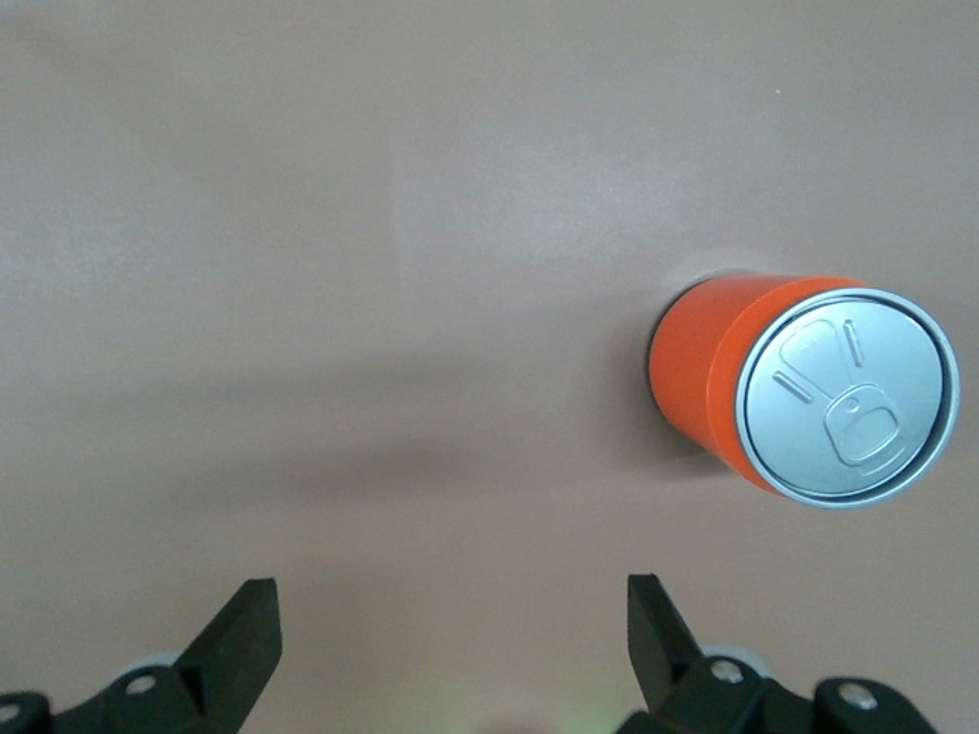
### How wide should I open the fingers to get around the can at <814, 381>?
6.5 in

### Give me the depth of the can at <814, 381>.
16.7 in

